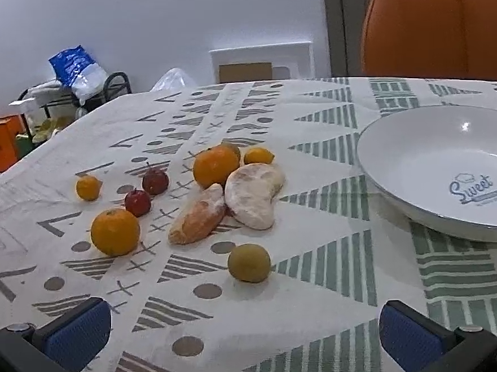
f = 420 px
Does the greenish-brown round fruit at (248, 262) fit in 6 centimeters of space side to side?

Yes.

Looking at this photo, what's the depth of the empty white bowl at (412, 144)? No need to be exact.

38 centimeters or so.

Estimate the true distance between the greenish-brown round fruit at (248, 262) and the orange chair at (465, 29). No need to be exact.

Looks like 79 centimeters.

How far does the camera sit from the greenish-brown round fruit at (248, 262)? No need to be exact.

About 27 centimeters from the camera.

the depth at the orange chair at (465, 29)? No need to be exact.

Roughly 76 centimeters from the viewpoint.

